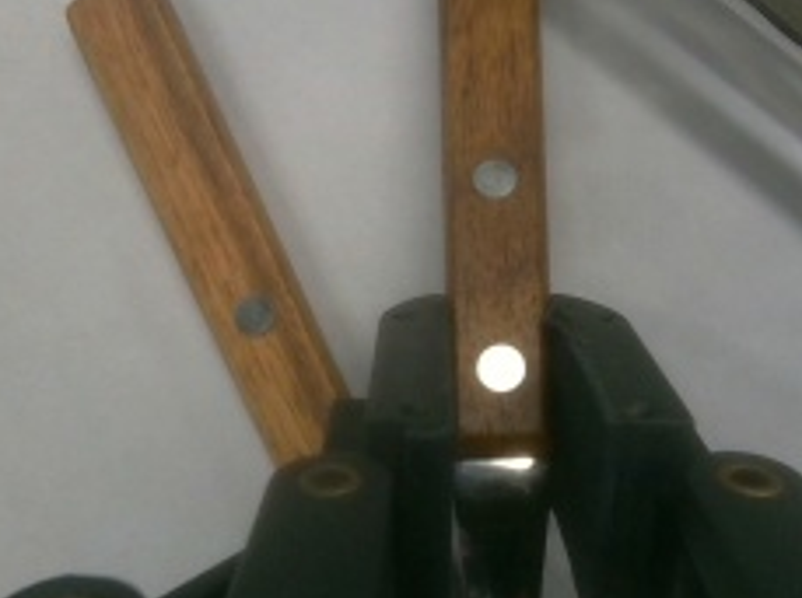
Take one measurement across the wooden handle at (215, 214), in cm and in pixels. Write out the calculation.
True size: about 1.4 cm
Edge pixels: (169, 235), (255, 196)
Apparent size = sqrt((255 - 169)^2 + (235 - 196)^2) = 94 px
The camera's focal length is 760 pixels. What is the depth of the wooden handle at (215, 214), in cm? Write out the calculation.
Depth = focal length * true size / apparent size = 760 * 1.4 / 94 = 11.3 cm
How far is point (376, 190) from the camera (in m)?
0.124
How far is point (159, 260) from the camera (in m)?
0.123
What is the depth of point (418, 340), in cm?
8.7
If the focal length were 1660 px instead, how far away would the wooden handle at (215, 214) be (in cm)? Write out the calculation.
Depth = focal length * true size / apparent size = 1660 * 1.4 / 94 = 24.7 cm
